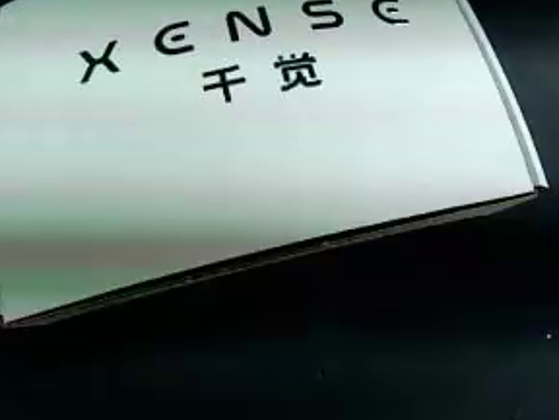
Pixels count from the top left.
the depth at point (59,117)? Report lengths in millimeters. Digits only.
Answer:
123
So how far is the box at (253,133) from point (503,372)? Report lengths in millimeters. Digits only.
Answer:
144
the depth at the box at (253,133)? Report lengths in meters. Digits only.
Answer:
0.126
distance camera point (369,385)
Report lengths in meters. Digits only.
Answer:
0.146
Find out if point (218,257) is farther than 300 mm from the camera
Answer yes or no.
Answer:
no
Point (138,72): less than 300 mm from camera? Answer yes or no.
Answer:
yes
